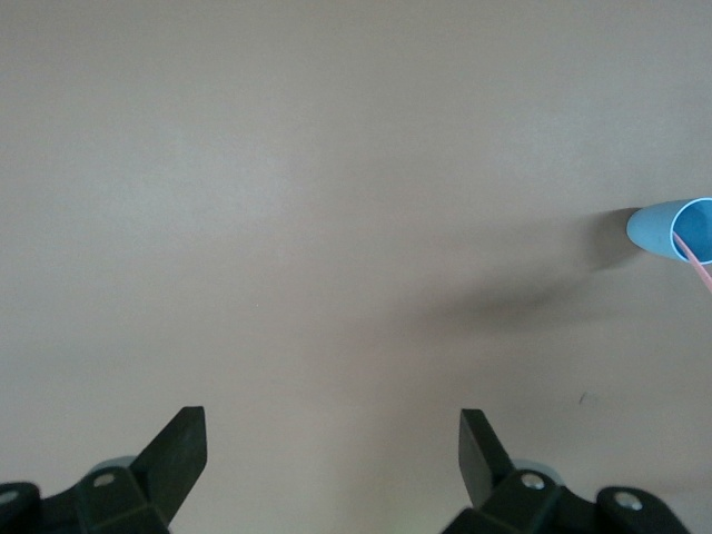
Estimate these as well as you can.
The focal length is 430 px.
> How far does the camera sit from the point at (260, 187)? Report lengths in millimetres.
587 millimetres
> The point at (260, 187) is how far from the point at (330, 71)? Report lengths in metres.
0.178 metres
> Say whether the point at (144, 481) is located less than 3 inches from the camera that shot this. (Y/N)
N
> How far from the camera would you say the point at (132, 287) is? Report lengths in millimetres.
608 millimetres
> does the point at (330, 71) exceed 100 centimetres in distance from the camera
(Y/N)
N
